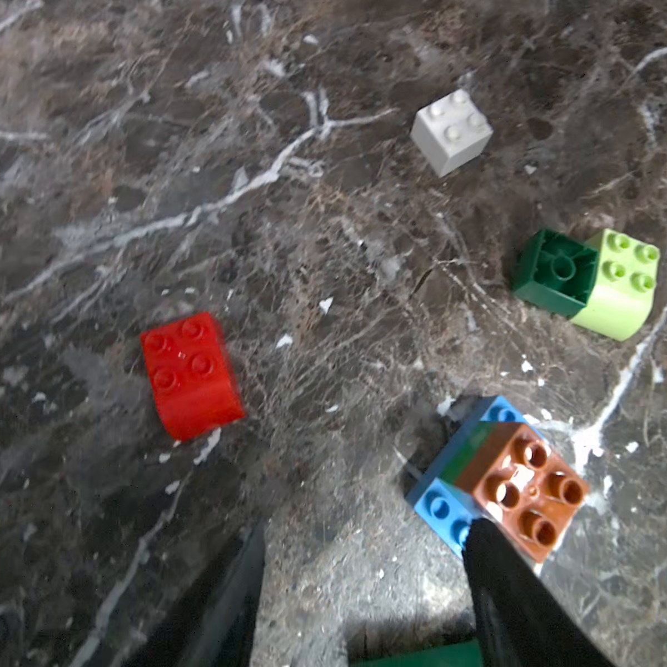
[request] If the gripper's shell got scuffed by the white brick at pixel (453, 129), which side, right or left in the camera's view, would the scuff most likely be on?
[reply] Right
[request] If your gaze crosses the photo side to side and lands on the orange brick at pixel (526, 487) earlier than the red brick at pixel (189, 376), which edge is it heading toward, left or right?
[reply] Left
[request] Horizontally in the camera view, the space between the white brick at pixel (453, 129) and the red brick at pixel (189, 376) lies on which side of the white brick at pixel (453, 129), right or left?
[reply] Left
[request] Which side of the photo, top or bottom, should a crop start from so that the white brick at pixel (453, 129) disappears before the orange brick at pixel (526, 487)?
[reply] Top
